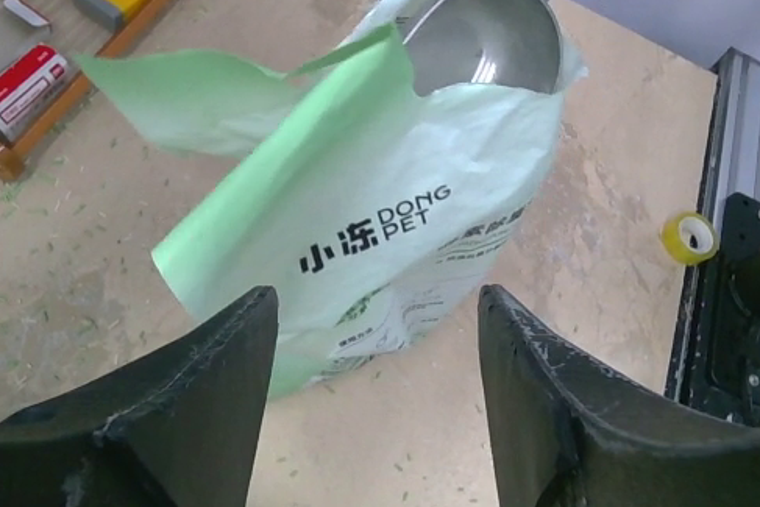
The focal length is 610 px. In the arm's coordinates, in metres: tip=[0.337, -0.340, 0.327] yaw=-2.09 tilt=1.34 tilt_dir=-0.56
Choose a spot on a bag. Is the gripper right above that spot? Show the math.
Bag: pixel (376, 198)
Going straight down, the gripper lands at: (298, 447)
Gap right in the image ≈ 0.009 m
Gap up in the image ≈ 0.061 m
Image right, in the arm's axes = (cos(yaw), sin(yaw)) = (cos(-2.09), sin(-2.09)) = (-0.496, -0.868)
Image up, in the arm's axes = (-sin(yaw), cos(yaw)) = (0.868, -0.496)
Move = gap right × image right + gap up × image up = 0.009 × (-0.496, -0.868) + 0.061 × (0.868, -0.496) = (0.048, -0.038) m
New position = tip + move = (0.337, -0.340) + (0.048, -0.038) = (0.385, -0.378) m
Distance to move = √(0.048² + (-0.038)²) = 0.061 m
Lined up (within 0.02 m)? 0.061 ≥ 0.02, so no
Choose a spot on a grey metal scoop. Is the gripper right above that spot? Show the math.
Grey metal scoop: pixel (487, 28)
Going straight down, the gripper lands at: (298, 447)
Gap right in the image ≈ 0.056 m
Gap up in the image ≈ 0.153 m
Image right, in the arm's axes = (cos(yaw), sin(yaw)) = (cos(-2.09), sin(-2.09)) = (-0.496, -0.868)
Image up, in the arm's axes = (-sin(yaw), cos(yaw)) = (0.868, -0.496)
Move = gap right × image right + gap up × image up = 0.056 × (-0.496, -0.868) + 0.153 × (0.868, -0.496) = (0.105, -0.124) m
New position = tip + move = (0.337, -0.340) + (0.105, -0.124) = (0.442, -0.464) m
Distance to move = √(0.105² + (-0.124)²) = 0.162 m
Lined up (within 0.02 m)? 0.162 ≥ 0.02, so no
